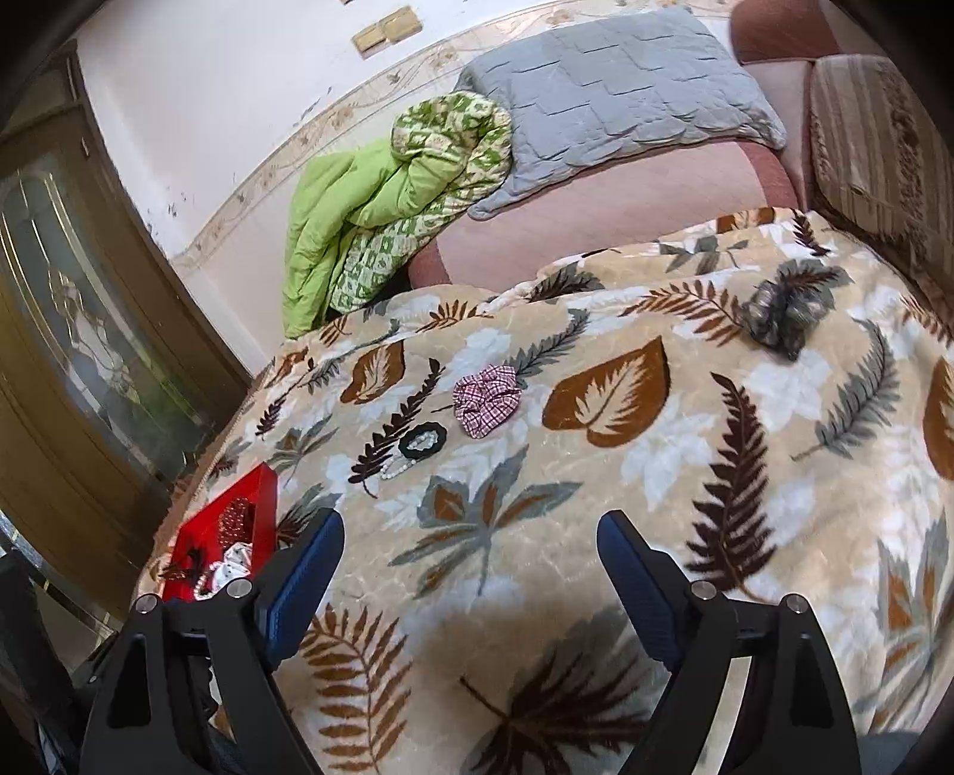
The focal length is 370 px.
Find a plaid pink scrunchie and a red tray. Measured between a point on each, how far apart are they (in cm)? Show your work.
Plaid pink scrunchie: pixel (485, 396), depth ≈ 39.1 cm
Red tray: pixel (260, 485), depth ≈ 44.5 cm
Offset in the image plane ≈ 33.1 cm
Depth offset = 44.5 - 39.1 = 5.4 cm
Distance = √(offset in the image plane² + depth offset²) = √(33.1² + 5.4²) = 33.5 cm
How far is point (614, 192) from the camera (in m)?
0.50
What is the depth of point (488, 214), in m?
0.58
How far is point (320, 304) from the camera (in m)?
0.79
